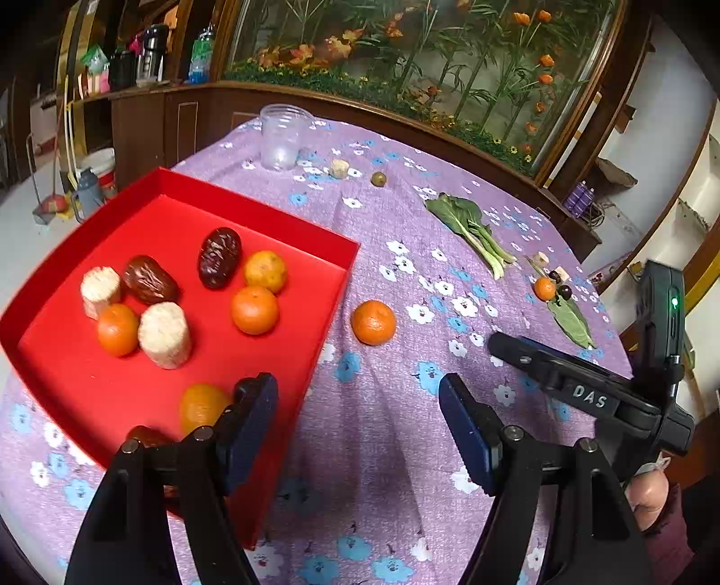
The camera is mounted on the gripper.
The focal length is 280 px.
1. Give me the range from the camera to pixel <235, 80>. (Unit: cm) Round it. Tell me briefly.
The depth is 91 centimeters.
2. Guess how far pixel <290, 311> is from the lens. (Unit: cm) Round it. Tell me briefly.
Its depth is about 21 centimeters.
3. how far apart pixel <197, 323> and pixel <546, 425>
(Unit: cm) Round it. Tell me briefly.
Close to 32 centimeters.
